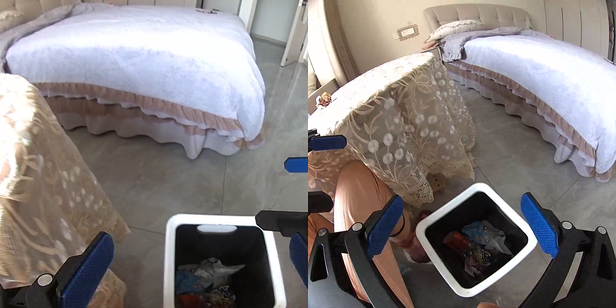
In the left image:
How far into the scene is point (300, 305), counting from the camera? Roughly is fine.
Point (300, 305) has a depth from the camera of 45 cm.
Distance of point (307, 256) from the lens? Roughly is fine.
Point (307, 256) sits 7 cm from the camera.
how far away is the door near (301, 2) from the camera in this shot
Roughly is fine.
From the viewpoint of this photo, the door near (301, 2) is 156 cm away.
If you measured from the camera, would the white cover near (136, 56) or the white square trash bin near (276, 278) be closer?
The nearer to the camera, of the white cover near (136, 56) and the white square trash bin near (276, 278), is the white square trash bin.
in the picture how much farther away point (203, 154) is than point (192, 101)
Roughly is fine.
Along the depth axis, point (203, 154) lies beyond point (192, 101) by 22 cm.
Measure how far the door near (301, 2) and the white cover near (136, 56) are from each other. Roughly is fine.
The direct distance between the door near (301, 2) and the white cover near (136, 56) works out to 225 cm.
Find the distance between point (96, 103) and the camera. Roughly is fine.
The range from the camera to point (96, 103) is 92 cm.
